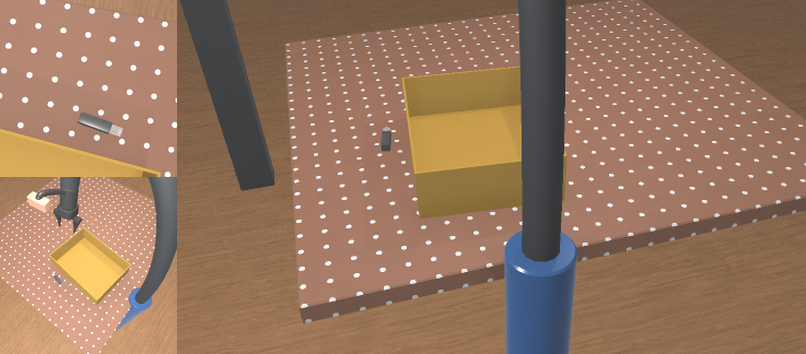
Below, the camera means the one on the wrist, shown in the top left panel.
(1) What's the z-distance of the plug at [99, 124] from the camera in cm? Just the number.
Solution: 39.8
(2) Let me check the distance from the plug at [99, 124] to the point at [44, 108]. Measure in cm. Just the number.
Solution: 7.3
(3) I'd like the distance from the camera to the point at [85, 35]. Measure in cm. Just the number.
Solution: 43.1
